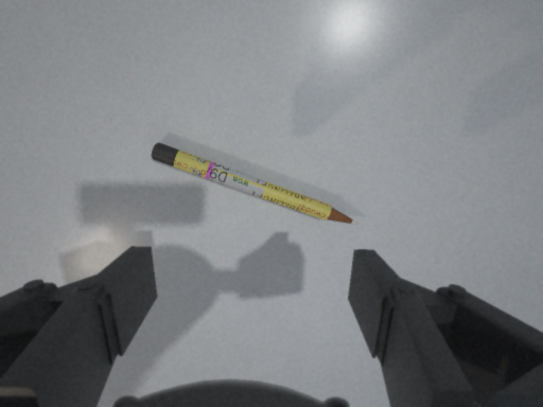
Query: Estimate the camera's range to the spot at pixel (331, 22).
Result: 16.1 centimeters or so.
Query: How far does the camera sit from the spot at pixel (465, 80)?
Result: 17.3 centimeters from the camera.
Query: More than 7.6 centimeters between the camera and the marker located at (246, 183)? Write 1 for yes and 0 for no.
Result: 1
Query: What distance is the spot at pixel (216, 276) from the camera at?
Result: About 21.0 centimeters.
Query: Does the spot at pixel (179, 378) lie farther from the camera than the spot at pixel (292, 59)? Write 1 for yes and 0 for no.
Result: 1
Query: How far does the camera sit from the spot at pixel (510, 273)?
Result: Estimated at 22.0 centimeters.
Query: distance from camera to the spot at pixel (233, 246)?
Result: Estimated at 20.3 centimeters.
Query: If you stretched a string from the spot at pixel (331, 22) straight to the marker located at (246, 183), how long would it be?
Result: They're about 10.3 centimeters apart.
